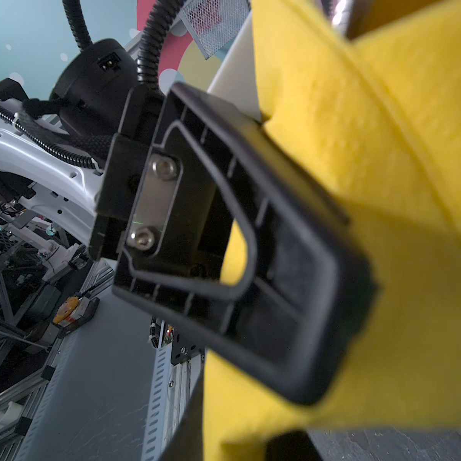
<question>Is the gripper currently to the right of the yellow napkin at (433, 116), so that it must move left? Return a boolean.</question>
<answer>False</answer>
